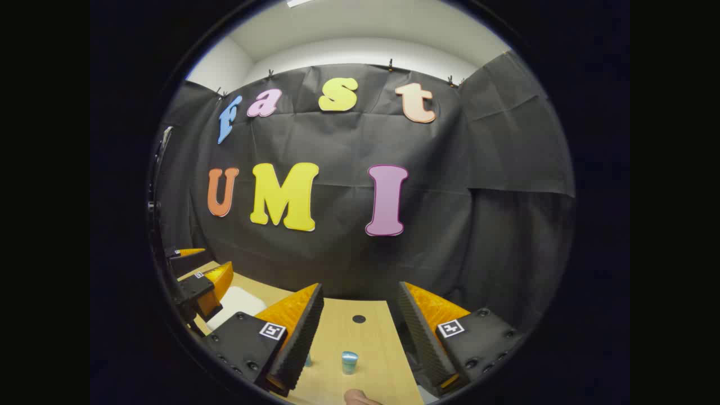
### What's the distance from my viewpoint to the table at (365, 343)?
That's 50.1 centimeters.

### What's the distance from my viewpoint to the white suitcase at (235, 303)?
That's 59.8 centimeters.

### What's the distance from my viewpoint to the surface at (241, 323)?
That's 6.7 centimeters.

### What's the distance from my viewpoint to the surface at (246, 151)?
That's 72.5 centimeters.

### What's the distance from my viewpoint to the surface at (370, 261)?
That's 75.5 centimeters.

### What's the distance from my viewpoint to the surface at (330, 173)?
That's 70.4 centimeters.

